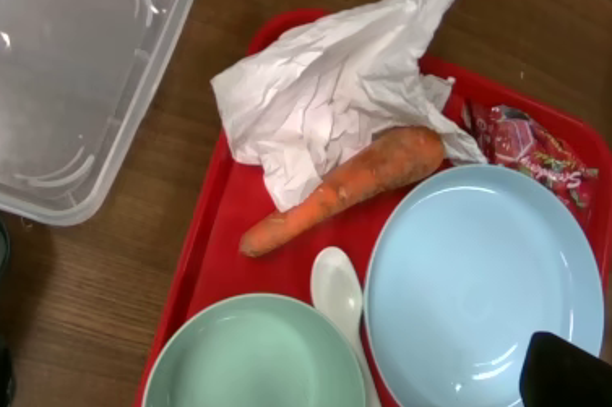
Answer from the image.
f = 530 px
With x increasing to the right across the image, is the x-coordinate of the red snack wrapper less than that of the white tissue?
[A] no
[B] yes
[A]

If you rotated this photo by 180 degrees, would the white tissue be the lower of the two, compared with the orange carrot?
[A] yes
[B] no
[A]

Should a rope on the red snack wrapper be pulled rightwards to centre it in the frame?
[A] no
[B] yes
[A]

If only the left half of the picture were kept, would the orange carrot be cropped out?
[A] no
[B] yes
[B]

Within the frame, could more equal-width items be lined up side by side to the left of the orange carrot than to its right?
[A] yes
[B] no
[A]

